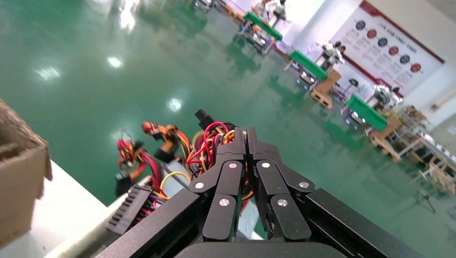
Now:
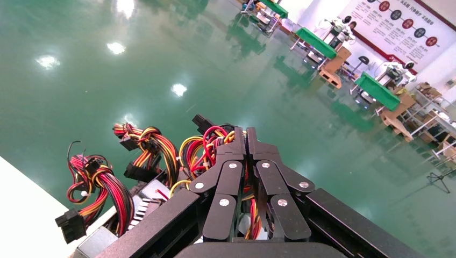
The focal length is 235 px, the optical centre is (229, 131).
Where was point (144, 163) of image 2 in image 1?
[168, 149]
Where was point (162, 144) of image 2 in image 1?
[180, 137]
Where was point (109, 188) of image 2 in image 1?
[147, 162]
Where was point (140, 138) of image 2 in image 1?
[164, 131]
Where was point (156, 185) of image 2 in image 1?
[175, 165]
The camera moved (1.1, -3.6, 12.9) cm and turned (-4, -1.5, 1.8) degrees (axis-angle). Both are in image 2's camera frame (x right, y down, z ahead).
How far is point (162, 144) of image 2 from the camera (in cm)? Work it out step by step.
Same point in image 1: (180, 137)
Lens distortion: small
Corrected for the turn = (180, 137) rotated by (4, 1.5, -1.8) degrees = (186, 122)
Disparity in x = 186 - 162 = 24 px
Pixels from centre = 186 - 229 = -43 px
Depth = (focal length * move right - pixels from centre * move ahead) / disparity = (235 * 1.1 - (-43) * 12.9) / 24 = (258.5 - (-554.7)) / 24 = 813.2 / 24 = 33.9 cm
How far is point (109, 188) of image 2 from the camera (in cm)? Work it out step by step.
Same point in image 1: (147, 162)
Lens distortion: small
Corrected for the turn = (147, 162) rotated by (4, 1.5, -1.8) degrees = (155, 148)
Disparity in x = 155 - 109 = 46 px
Pixels from centre = 155 - 229 = -74 px
Depth = (focal length * move right - pixels from centre * move ahead) / disparity = (235 * 1.1 - (-74) * 12.9) / 46 = (258.5 - (-954.6)) / 46 = 1213.1 / 46 = 26.4 cm
